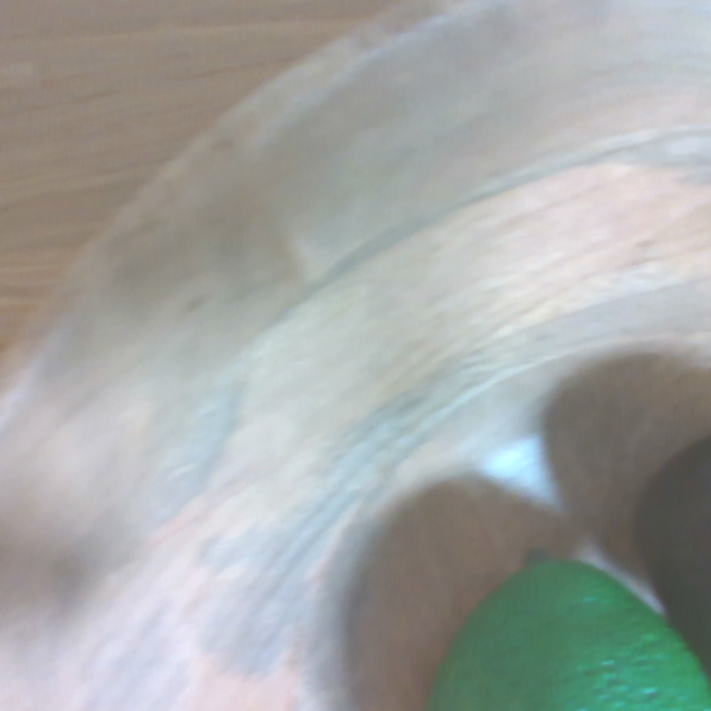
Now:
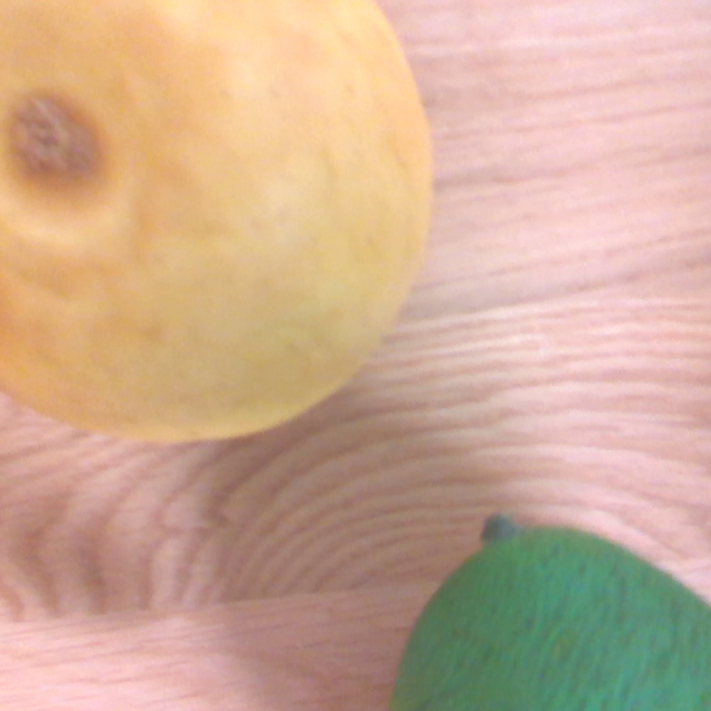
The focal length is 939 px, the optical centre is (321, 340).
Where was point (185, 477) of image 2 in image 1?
out of view
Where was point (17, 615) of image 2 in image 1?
out of view
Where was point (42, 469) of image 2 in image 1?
out of view
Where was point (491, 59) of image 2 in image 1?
out of view
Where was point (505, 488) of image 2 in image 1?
out of view
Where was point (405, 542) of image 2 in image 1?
out of view
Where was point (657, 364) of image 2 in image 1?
out of view
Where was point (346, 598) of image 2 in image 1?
out of view
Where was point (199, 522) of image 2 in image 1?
out of view
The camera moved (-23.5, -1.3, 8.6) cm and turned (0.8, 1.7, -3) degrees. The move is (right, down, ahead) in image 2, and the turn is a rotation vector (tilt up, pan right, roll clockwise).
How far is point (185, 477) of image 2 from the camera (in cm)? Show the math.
Match in image 1: out of view, so can't triangulate
Depth by eye ≈ 17.9 cm
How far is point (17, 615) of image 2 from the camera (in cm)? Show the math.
Match in image 1: out of view, so can't triangulate
Depth by eye ≈ 17.7 cm
